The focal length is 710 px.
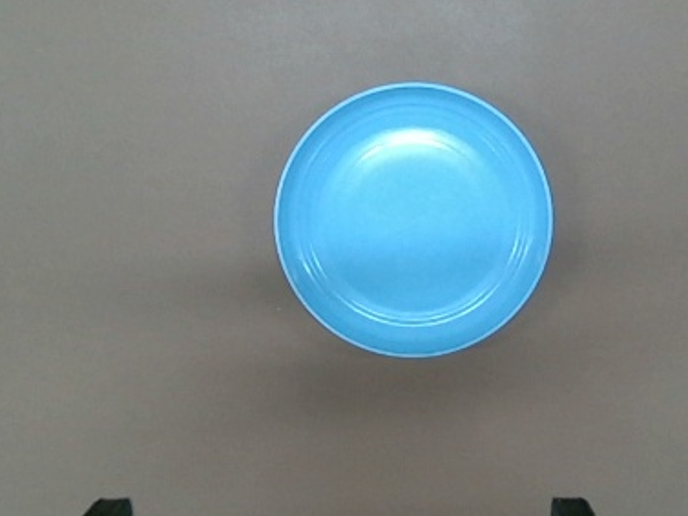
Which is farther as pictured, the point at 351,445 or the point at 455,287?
the point at 351,445

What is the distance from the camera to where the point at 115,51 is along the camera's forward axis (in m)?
0.52

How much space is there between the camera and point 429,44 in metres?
0.50

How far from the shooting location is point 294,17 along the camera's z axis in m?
0.50

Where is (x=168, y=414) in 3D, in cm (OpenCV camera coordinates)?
(-13.7, 12.3, 56.7)

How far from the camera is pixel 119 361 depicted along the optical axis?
1.845 ft

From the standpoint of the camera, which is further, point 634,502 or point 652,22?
point 634,502

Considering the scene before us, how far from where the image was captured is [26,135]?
21.03 inches

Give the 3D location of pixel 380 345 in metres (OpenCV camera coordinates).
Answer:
(0.028, 0.065, 0.526)

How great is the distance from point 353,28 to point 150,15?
14.5 centimetres

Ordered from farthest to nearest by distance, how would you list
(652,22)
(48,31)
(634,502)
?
(634,502) > (48,31) > (652,22)

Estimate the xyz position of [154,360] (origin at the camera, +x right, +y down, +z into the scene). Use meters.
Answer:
(-0.147, 0.079, 0.560)

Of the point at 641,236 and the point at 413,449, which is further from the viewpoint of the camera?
the point at 413,449

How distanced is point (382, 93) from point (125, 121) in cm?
19.1

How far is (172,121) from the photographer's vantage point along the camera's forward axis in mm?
524

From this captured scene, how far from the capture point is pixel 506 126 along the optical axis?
48.6 centimetres

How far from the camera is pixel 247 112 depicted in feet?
1.70

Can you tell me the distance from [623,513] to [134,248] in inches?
17.22

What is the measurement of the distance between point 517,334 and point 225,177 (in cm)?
25.0

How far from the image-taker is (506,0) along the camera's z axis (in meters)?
0.49

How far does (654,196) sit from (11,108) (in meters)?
0.48

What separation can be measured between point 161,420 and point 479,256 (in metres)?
0.28

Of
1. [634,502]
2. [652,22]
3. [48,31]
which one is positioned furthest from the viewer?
[634,502]
